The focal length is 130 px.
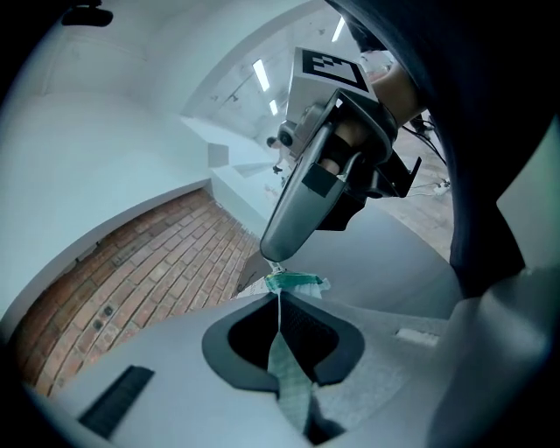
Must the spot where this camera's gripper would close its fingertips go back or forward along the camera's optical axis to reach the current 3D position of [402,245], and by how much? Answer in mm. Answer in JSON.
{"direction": "forward", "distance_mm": 117}

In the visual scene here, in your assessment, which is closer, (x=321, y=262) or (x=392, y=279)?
(x=392, y=279)

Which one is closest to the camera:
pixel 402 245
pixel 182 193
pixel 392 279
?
pixel 392 279

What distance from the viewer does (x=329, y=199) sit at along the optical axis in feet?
0.34

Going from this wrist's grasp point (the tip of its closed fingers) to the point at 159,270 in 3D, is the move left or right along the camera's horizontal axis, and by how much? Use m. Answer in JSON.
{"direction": "left", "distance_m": 0.569}

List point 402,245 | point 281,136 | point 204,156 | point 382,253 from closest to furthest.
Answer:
point 281,136 → point 402,245 → point 382,253 → point 204,156

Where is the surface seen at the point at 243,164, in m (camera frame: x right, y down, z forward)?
(-0.544, -0.937, 1.876)

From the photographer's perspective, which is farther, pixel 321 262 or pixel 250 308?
pixel 321 262

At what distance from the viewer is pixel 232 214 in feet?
3.91

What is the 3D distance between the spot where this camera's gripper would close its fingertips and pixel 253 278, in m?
0.62

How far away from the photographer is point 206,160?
38.03 inches

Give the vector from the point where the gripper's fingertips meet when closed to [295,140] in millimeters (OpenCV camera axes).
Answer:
(10, -148, 22)

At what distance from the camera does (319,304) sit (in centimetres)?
6.5

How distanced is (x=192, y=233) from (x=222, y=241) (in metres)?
0.23

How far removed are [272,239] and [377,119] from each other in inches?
5.49

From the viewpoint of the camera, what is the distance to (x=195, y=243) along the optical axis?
728 millimetres

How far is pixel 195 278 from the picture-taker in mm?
597

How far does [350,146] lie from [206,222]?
1.00 meters

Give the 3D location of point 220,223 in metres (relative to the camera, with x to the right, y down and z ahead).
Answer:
(-0.470, -0.013, 1.012)

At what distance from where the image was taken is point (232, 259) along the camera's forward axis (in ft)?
2.87

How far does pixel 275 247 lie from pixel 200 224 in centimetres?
91.5

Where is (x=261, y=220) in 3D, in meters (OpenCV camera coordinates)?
(-0.168, -0.039, 1.212)

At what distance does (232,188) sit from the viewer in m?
1.09

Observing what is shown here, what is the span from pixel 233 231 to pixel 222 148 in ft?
2.74

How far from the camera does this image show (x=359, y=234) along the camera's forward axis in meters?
0.36

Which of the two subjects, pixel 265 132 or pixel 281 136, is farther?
pixel 265 132

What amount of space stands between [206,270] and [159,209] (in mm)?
479
